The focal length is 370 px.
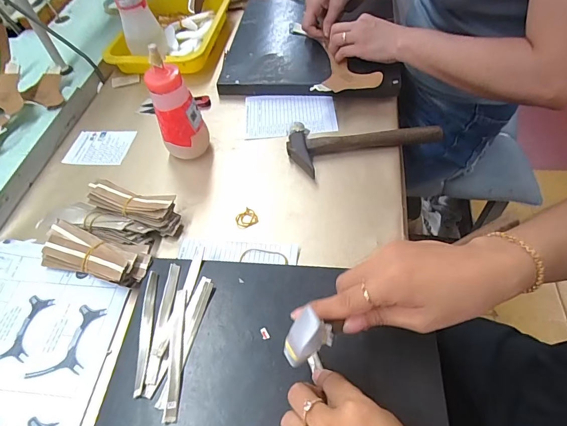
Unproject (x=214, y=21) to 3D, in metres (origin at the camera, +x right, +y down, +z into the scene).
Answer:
(-0.135, -0.374, 0.717)

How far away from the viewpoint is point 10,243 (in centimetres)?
46.0

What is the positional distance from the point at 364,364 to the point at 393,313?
8.7 centimetres

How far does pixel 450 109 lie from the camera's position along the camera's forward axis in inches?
24.67

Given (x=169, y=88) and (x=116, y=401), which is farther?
(x=169, y=88)

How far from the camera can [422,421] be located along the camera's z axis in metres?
0.304

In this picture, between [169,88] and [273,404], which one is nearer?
[273,404]

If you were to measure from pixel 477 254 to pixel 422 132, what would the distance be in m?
0.274

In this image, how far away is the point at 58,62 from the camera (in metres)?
0.647

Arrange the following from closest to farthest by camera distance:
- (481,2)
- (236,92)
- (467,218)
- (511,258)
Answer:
(511,258) < (481,2) < (236,92) < (467,218)

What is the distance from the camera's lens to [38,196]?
52.1 centimetres

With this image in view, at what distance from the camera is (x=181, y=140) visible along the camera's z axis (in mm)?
508

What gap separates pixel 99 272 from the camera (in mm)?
412

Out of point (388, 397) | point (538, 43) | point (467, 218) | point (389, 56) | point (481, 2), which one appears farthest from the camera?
point (467, 218)

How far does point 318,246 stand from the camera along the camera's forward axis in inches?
17.03

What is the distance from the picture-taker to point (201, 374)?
13.42 inches

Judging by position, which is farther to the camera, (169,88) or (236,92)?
(236,92)

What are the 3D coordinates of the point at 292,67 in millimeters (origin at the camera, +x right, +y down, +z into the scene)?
(15, -240, 606)

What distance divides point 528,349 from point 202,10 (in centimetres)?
80.1

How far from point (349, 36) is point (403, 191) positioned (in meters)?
0.262

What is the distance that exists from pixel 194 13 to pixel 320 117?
1.294ft

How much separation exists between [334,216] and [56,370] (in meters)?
0.343

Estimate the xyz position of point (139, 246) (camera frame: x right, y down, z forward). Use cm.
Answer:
(-17.0, 4.0, 43.3)
